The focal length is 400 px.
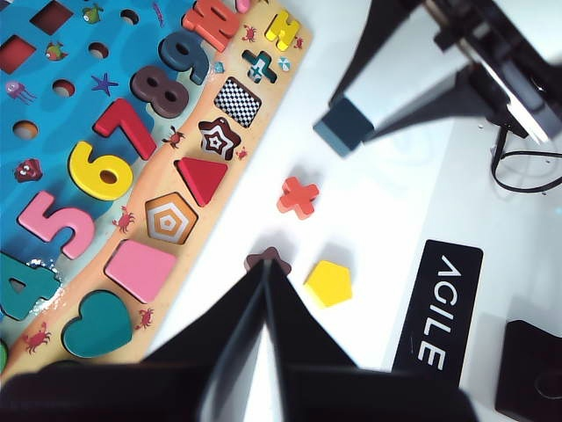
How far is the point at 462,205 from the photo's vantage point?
1.351 feet

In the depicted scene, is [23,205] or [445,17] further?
[23,205]

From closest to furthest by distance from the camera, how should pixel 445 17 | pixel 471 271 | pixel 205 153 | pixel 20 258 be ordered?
pixel 445 17 → pixel 20 258 → pixel 205 153 → pixel 471 271

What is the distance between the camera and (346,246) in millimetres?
328

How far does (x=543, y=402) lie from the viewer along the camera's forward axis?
1.096ft

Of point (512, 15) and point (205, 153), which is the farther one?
point (205, 153)

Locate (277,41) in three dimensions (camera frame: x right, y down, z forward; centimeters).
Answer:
(-1.0, -15.3, 35.9)

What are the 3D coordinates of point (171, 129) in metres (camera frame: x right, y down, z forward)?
(-0.082, -0.058, 0.282)

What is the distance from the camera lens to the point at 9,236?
0.708 ft

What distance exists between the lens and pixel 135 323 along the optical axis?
0.24 metres

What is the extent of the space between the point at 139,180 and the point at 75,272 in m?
0.07

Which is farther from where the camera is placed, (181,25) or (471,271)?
(471,271)

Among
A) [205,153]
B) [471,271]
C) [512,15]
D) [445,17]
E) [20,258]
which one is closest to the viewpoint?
[512,15]

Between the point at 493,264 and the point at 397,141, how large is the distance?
0.507 ft

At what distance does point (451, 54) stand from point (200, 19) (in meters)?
0.21

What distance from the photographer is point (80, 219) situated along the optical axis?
23.1cm

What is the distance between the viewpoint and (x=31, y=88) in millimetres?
240

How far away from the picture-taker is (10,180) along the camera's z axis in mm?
223

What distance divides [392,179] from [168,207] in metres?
0.20

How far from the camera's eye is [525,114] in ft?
0.68

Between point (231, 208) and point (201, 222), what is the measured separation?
0.04 meters

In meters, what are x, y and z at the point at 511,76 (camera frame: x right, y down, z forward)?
(0.108, -0.066, 0.195)

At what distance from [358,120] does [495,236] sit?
282mm
